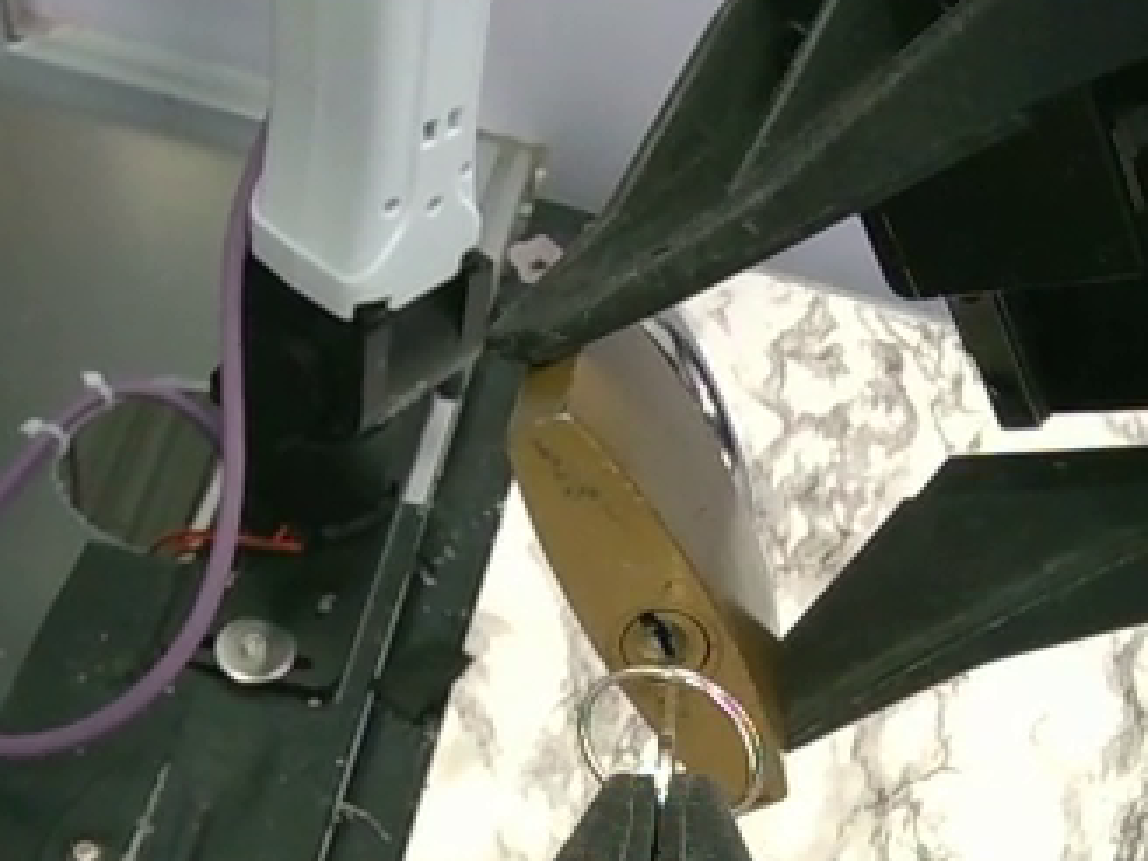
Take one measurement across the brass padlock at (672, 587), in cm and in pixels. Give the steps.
Actual span: about 6.7 cm
Endpoints: (587, 352), (752, 806)
Span in pixels = sqrt((752 - 587)^2 + (806 - 352)^2) = 483 px
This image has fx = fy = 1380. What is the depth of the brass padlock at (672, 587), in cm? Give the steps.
Depth = focal length * actual span / span in pixels = 1380 * 6.7 / 483 = 19.1 cm
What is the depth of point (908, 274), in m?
0.235
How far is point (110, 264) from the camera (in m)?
0.643
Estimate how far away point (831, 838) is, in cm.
55.7
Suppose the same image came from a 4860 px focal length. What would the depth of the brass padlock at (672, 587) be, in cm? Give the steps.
Depth = focal length * actual span / span in pixels = 4860 * 6.7 / 483 = 67.4 cm
